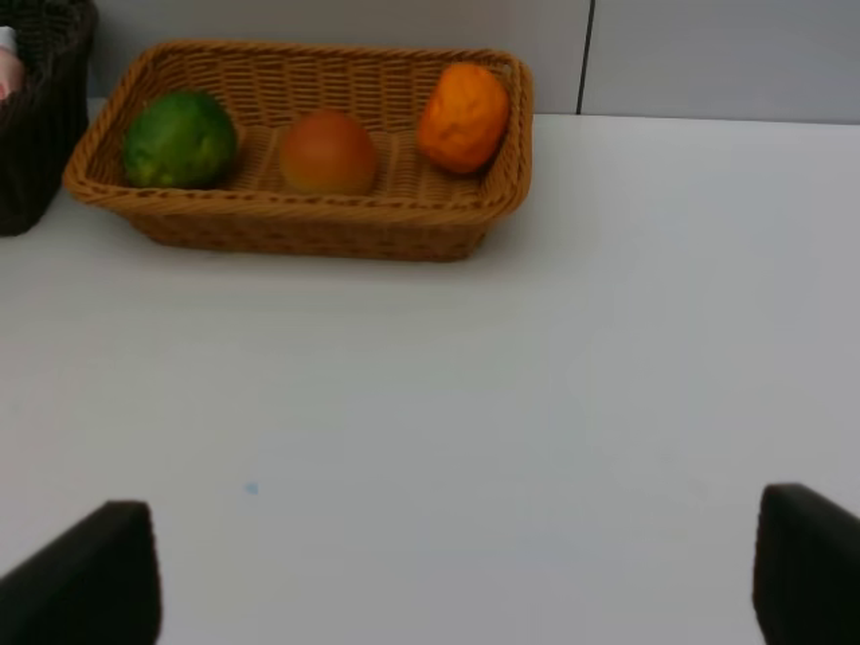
<question>How long is the tan basket at (311, 226)? Answer in a sentence.</question>
<answer>Based on the photo, the length of the tan basket at (311, 226) is estimated at 30.1 centimeters.</answer>
<question>What is the direct line distance between the dark basket at (42, 149) and the tan basket at (311, 226)? Answer in a sentence.</question>
<answer>The distance separating the dark basket at (42, 149) and the tan basket at (311, 226) is roughly 21.1 centimeters.</answer>
<question>From this vantage point, how far off is the dark basket at (42, 149)? Answer in a sentence.</question>
<answer>Along the camera's viewing axis, the dark basket at (42, 149) is 57.4 centimeters out.</answer>
